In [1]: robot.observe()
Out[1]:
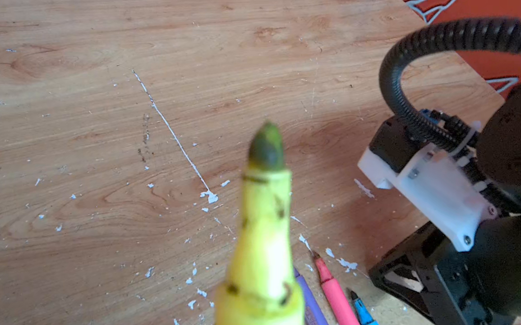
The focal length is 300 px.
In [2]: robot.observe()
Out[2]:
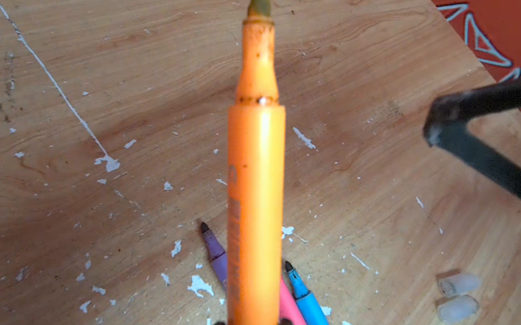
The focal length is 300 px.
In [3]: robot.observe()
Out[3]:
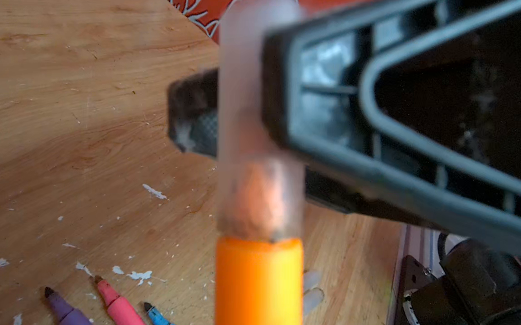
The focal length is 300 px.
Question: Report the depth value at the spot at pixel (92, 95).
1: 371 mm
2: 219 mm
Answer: 1

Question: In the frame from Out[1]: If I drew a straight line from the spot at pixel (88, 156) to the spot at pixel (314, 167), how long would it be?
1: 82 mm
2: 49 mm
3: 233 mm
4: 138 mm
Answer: 3

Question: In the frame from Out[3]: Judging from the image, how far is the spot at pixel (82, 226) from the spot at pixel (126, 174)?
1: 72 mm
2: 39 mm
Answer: 1

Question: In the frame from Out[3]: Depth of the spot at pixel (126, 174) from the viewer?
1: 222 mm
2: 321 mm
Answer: 2

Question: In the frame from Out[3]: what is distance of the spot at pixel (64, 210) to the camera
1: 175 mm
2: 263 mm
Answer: 2

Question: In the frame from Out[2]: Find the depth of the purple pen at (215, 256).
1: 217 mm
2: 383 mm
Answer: 1

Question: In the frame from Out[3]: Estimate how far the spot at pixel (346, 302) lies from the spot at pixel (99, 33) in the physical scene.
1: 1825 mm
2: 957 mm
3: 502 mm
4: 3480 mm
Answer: 3

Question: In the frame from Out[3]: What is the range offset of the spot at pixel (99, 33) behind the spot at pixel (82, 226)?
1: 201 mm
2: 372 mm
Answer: 1

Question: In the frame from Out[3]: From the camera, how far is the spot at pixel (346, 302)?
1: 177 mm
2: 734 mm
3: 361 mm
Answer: 3

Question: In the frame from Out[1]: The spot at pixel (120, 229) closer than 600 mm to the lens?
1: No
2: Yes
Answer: 2

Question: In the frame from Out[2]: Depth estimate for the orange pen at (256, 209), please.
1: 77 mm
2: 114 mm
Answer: 1

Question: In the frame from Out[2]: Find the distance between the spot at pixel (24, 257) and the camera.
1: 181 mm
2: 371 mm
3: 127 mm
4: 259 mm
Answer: 1

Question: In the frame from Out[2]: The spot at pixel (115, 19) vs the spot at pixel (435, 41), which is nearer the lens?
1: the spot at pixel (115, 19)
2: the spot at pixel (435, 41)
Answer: 1

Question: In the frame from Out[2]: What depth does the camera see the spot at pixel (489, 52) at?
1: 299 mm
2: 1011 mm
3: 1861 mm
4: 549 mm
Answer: 4

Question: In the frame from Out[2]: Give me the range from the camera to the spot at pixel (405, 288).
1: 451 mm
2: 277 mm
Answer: 2

